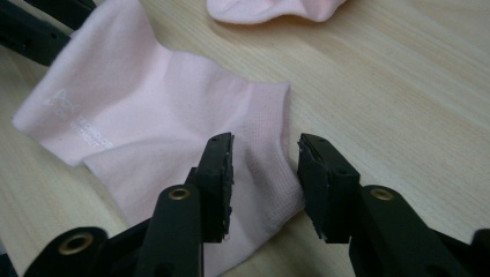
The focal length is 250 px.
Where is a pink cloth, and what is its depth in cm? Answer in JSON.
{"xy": [130, 103], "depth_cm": 13.0}
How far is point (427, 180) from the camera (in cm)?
10.9
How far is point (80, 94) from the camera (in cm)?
12.0
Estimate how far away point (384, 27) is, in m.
0.144
